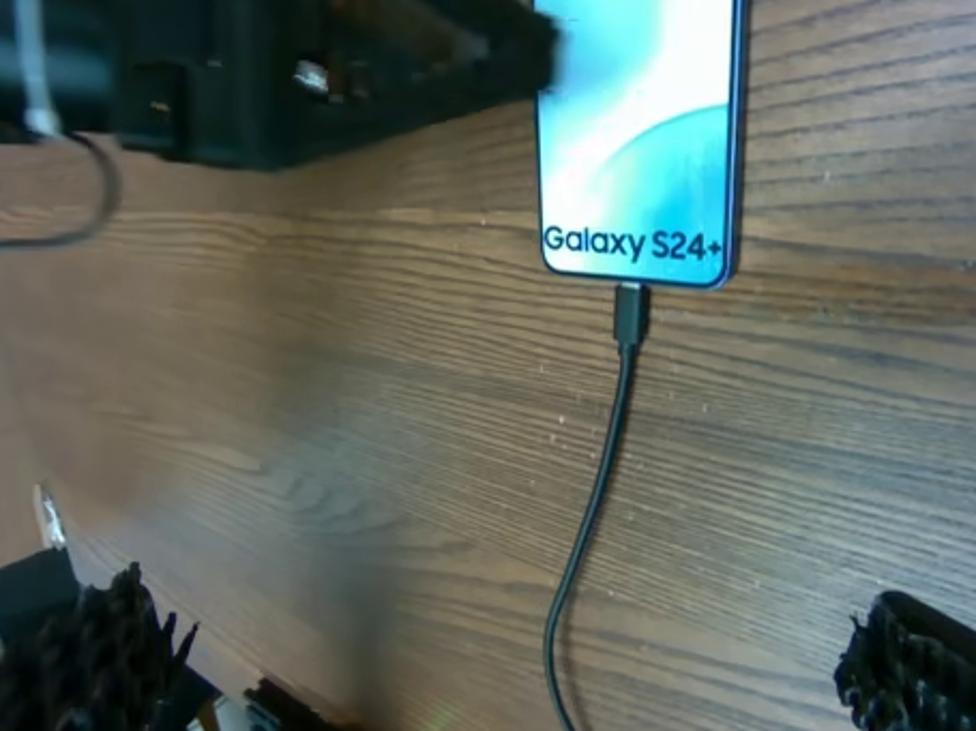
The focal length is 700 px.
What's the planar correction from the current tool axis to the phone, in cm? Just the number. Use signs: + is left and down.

-3.6, -5.6

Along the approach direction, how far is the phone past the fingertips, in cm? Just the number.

16.9

